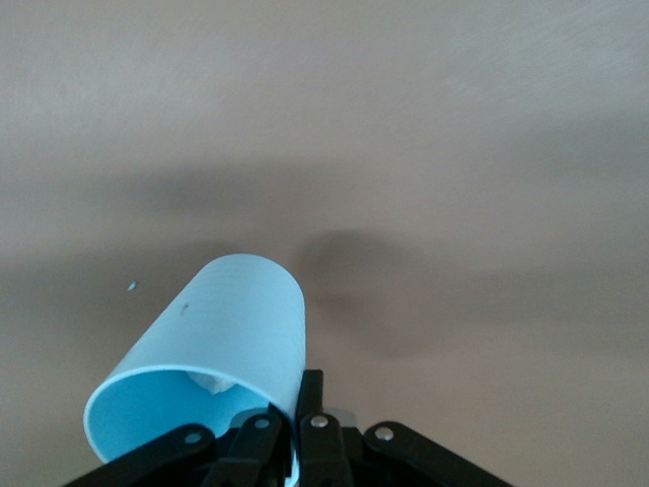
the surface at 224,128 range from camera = 235 millimetres.
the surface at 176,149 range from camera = 242 millimetres.
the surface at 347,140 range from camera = 231 millimetres.
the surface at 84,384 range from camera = 308 millimetres.
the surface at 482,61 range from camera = 211 millimetres.
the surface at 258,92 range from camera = 227 millimetres.
